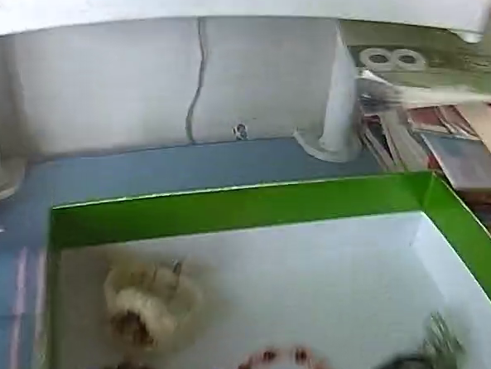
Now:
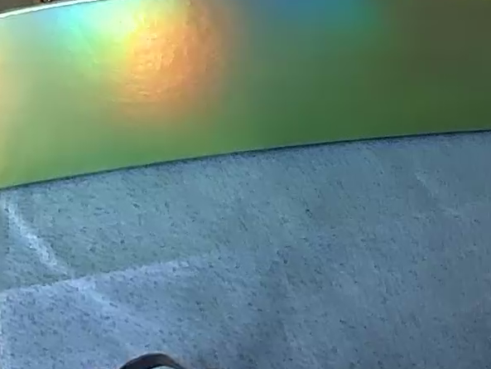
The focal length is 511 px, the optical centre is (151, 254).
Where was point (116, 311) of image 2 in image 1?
out of view
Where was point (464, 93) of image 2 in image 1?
out of view
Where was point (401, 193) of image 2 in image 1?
out of view
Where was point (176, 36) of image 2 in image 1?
out of view
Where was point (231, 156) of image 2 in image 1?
out of view
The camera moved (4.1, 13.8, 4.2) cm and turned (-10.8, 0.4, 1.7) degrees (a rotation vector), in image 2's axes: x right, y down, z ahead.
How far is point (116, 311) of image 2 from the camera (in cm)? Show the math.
In image 1: out of view, so can't triangulate
Depth ≈ 15.7 cm
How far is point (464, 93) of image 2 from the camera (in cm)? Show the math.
In image 1: out of view, so can't triangulate
Depth ≈ 18.1 cm
